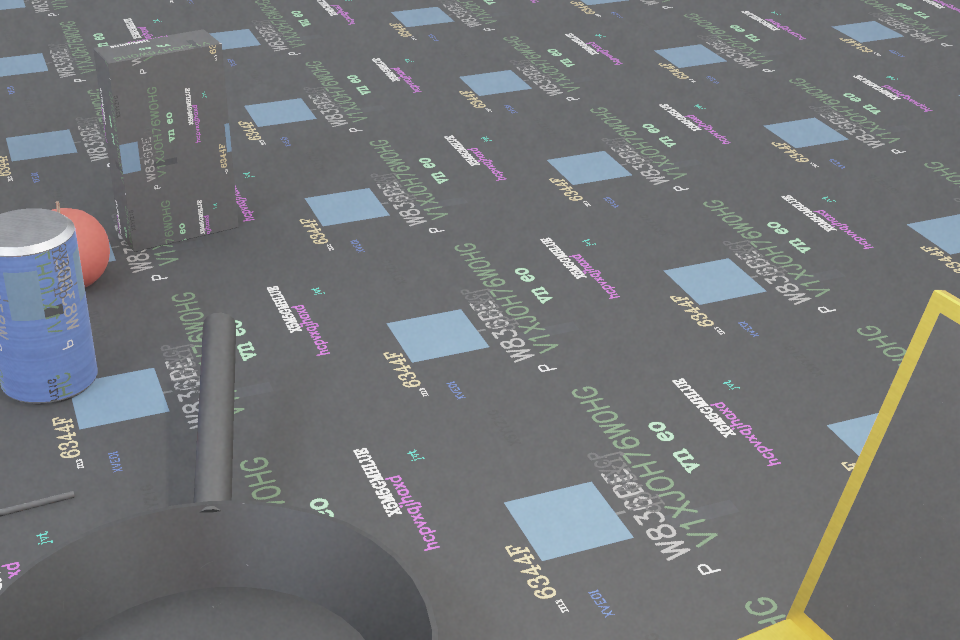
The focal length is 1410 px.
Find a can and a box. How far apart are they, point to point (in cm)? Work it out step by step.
Can: at (43, 309), depth ≈ 93.1 cm
Box: at (167, 137), depth ≈ 113.5 cm
Difference in the image plane ≈ 14.5 cm
Depth difference = 113.5 − 93.1 = 20.4 cm
Distance = √(difference in the image plane² + depth difference²) = √(14.5² + 20.4²) = 25.0 cm
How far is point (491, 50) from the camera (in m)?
1.594
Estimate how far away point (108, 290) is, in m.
1.110
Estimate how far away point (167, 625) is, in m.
0.776
